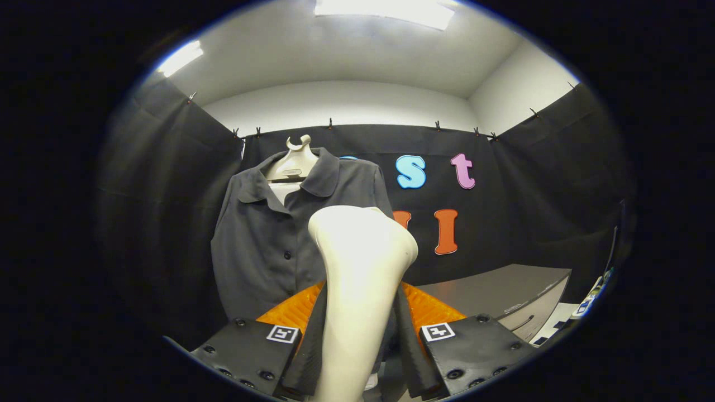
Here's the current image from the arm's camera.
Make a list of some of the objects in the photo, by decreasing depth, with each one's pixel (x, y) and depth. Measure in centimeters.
- pink letter: [461, 163]; 119.4 cm
- blue letter: [411, 168]; 117.1 cm
- orange letter: [446, 218]; 113.0 cm
- orange letter: [403, 218]; 111.2 cm
- dark gray shirt: [264, 253]; 36.4 cm

